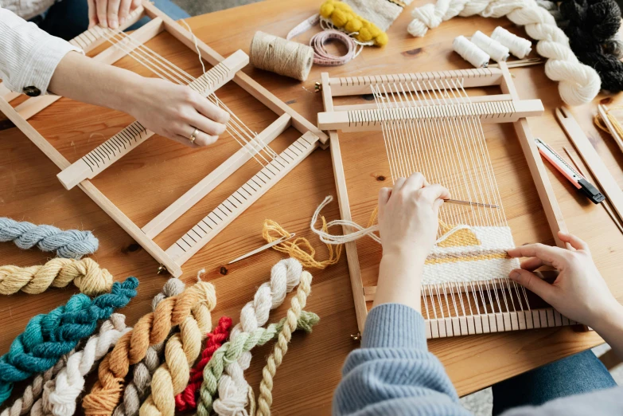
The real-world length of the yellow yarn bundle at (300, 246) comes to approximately 12.8cm.
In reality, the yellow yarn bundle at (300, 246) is 7.7cm wide.
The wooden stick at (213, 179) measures 2.2cm across.
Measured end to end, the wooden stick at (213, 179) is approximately 29.9cm.
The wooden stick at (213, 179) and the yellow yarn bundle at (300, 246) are 17.8cm apart.
